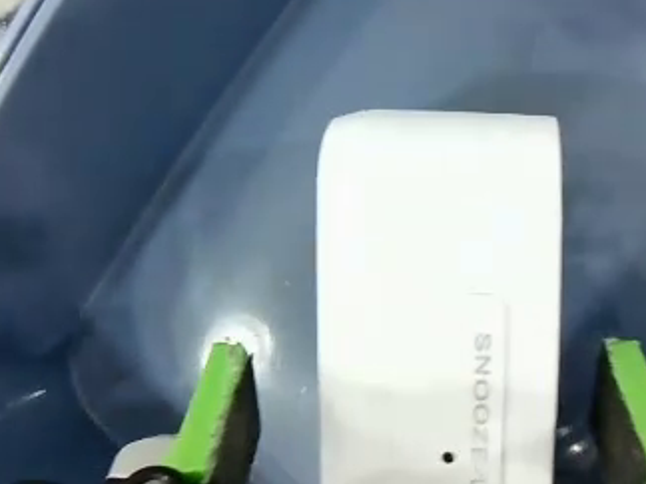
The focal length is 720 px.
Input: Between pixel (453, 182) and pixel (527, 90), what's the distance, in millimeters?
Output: 82 mm
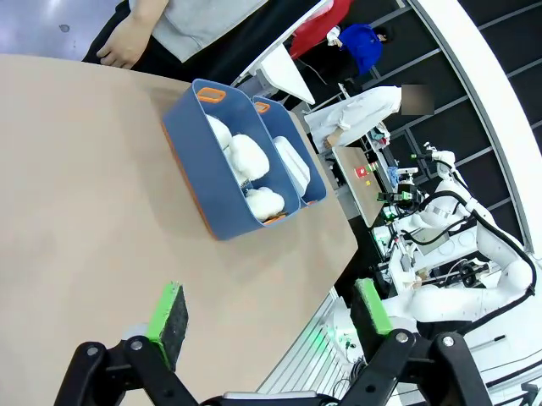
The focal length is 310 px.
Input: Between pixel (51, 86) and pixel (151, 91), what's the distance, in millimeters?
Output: 208 mm
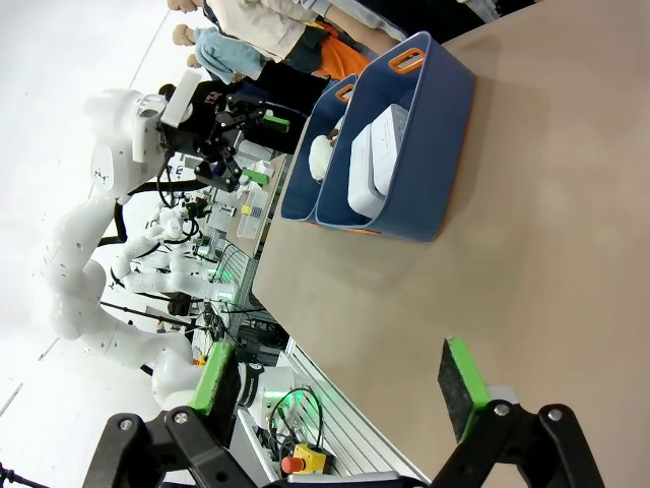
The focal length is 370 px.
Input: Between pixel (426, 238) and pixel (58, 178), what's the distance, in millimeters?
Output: 5607 mm
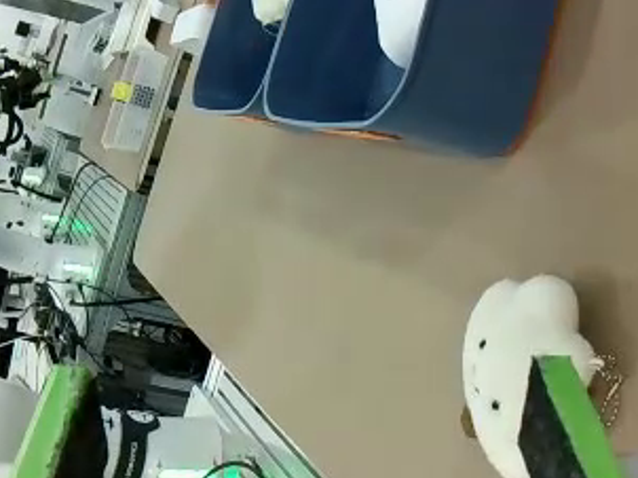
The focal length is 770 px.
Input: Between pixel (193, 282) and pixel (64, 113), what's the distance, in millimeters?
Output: 3095 mm
